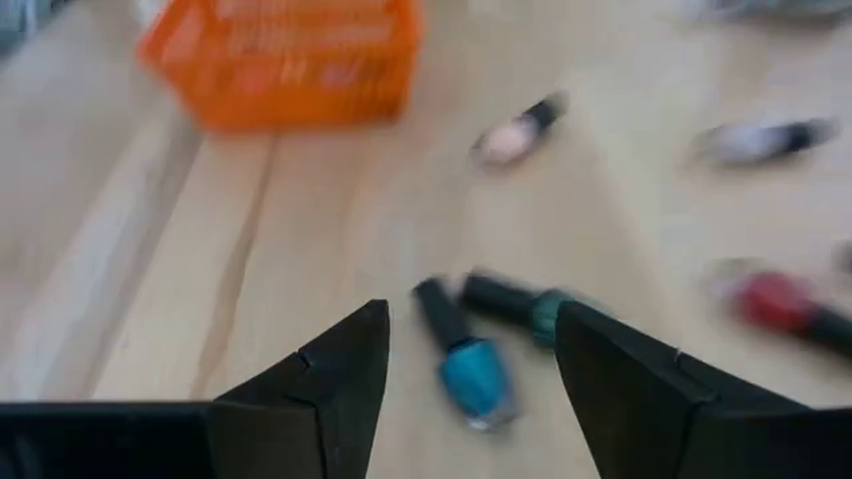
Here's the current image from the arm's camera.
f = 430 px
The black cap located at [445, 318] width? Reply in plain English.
I'd estimate 0.5 inches.

